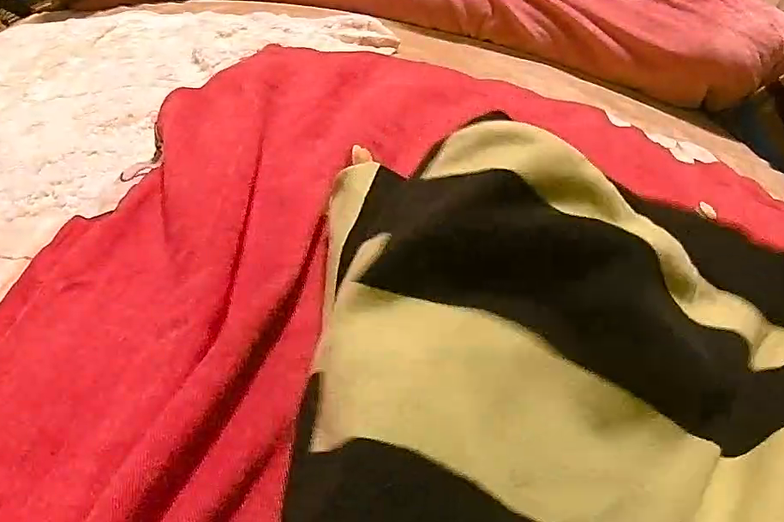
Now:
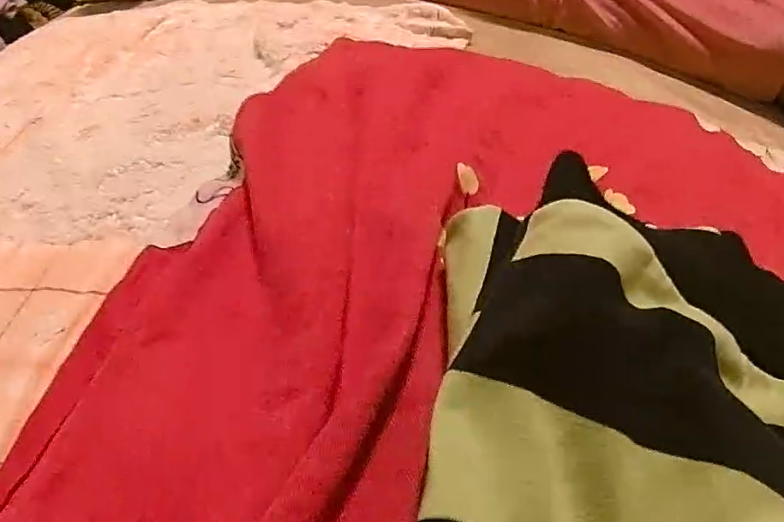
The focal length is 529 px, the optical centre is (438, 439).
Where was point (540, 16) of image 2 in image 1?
[468, 27]
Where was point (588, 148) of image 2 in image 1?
hidden
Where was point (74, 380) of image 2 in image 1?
[0, 323]
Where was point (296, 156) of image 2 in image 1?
[207, 138]
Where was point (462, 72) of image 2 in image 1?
[375, 71]
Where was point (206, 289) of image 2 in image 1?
[118, 248]
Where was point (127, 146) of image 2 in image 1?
[67, 138]
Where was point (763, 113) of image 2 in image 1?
[686, 117]
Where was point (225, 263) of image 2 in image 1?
[138, 228]
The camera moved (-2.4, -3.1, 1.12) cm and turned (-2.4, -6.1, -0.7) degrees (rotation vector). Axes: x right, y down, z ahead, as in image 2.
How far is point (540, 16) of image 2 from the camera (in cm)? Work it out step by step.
Match in image 1: (468, 27)
Lens distortion: too large to triangulate
Estimated depth: about 48.1 cm
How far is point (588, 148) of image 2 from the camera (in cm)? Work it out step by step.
Match in image 1: hidden, so can't triangulate
Estimated depth: about 26.4 cm
